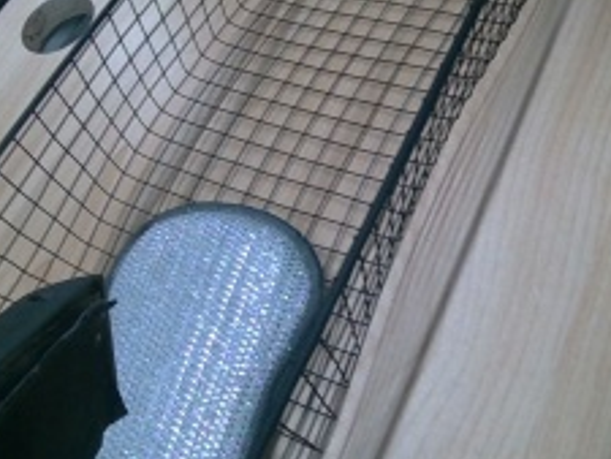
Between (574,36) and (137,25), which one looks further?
(137,25)

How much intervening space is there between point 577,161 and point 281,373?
6.13 inches

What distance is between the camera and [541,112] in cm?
27.0

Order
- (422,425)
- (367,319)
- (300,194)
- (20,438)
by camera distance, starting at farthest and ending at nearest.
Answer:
(300,194), (367,319), (422,425), (20,438)

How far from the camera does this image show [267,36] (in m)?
0.333

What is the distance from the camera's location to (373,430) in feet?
0.724

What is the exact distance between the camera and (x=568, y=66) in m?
0.279

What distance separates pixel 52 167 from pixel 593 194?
0.270 m

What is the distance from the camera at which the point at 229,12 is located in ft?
1.150

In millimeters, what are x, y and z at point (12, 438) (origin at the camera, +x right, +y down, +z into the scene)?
(-32, 23, 64)

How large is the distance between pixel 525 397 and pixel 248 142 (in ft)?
0.577

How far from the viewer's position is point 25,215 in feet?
1.025

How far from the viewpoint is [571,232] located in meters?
0.240

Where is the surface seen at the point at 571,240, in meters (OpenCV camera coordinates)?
(0.109, 0.005, 0.239)

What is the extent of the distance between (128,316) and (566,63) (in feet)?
0.758

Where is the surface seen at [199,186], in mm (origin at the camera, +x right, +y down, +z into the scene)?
(-53, -21, 297)

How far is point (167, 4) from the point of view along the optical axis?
1.199 feet

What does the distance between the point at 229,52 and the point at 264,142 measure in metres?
0.068

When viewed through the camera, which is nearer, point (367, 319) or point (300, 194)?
point (367, 319)

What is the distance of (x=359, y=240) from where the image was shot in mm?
165

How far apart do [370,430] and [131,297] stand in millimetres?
116

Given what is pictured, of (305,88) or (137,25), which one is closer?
(305,88)

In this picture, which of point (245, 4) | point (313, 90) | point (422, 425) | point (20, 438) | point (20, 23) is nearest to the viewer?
point (20, 438)
